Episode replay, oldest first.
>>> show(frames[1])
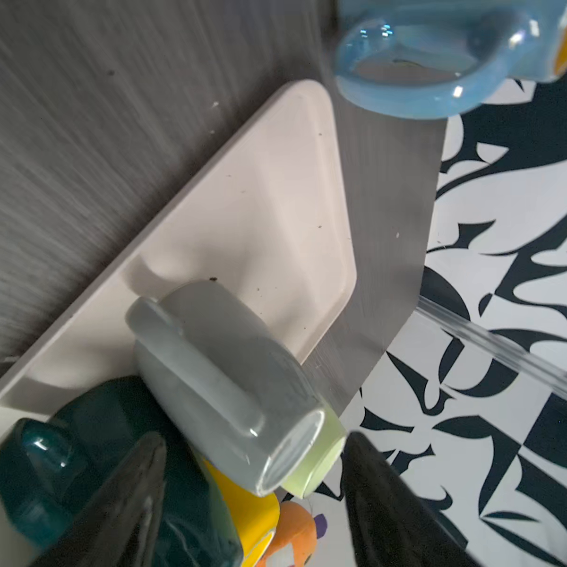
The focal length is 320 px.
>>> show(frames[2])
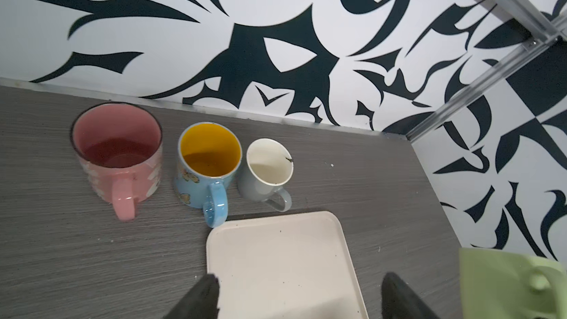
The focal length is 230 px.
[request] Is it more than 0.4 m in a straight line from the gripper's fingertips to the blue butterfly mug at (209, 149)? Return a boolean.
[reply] false
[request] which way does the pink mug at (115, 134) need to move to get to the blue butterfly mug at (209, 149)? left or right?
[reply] right
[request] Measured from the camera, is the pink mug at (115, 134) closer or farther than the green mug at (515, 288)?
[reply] farther
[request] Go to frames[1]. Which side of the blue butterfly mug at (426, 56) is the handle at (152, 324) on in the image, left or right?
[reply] left
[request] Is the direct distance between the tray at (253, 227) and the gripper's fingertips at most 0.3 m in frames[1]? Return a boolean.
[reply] true
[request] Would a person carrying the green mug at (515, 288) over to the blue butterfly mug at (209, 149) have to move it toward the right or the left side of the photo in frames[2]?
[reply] left
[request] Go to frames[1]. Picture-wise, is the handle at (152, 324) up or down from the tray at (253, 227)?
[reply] down
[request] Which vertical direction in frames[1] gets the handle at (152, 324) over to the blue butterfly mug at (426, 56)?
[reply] up
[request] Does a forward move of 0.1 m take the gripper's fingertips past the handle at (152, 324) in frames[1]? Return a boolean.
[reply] true
